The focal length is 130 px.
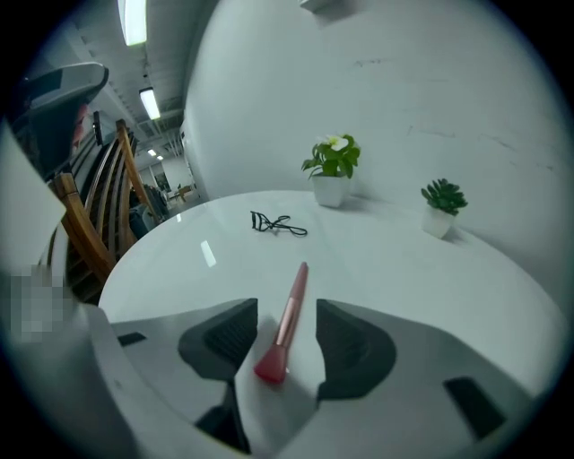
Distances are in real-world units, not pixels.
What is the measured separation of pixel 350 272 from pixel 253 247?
0.471 feet

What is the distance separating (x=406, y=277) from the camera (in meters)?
0.12

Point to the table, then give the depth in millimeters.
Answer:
(404, 268), 133 millimeters

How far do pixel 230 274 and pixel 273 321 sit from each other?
87mm

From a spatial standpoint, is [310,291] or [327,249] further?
[327,249]

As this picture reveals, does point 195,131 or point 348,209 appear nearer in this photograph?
point 348,209

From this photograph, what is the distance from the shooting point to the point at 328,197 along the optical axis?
27.3cm

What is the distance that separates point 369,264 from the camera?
151 millimetres

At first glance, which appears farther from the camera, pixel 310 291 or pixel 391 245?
pixel 391 245

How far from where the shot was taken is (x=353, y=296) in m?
0.12

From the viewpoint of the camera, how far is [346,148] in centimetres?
20.8

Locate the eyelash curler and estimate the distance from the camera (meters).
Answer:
(278,224), 0.257 meters

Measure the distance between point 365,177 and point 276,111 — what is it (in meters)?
0.38

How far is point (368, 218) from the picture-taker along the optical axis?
23.6 cm

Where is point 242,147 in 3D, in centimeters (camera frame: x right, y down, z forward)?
(-25.3, -47.5, 67.1)

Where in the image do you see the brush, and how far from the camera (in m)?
(285, 327), 0.102 m

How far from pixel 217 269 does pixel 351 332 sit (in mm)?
178

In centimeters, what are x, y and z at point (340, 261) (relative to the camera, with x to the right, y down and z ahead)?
(6.7, 3.8, 16.4)

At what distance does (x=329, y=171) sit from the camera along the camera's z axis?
23.8 cm

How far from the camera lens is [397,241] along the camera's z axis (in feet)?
0.56
